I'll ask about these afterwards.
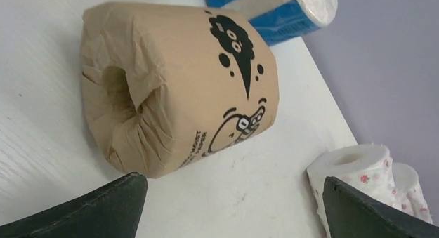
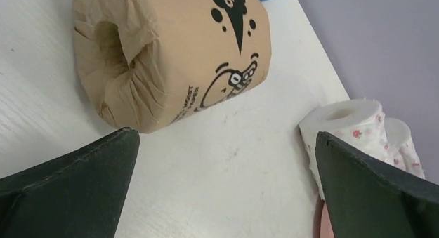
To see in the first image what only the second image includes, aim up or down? Down
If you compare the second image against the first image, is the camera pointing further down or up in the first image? Up
